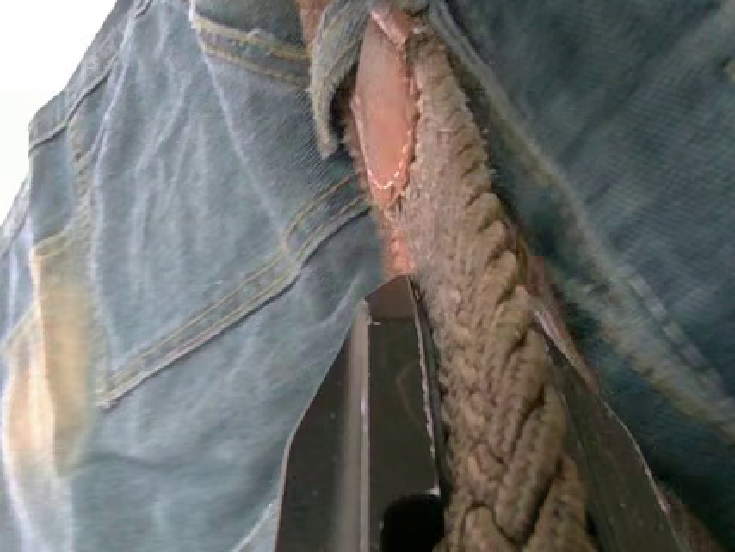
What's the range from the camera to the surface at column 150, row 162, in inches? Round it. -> It's roughly 11 inches from the lens.
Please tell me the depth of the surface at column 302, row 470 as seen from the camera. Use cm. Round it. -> Its depth is about 6 centimeters.
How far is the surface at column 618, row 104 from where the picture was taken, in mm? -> The surface at column 618, row 104 sits about 107 millimeters away.
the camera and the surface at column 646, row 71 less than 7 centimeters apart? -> No.
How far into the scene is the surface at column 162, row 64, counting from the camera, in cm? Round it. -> That's 26 centimeters.
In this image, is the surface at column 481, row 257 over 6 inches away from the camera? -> No.
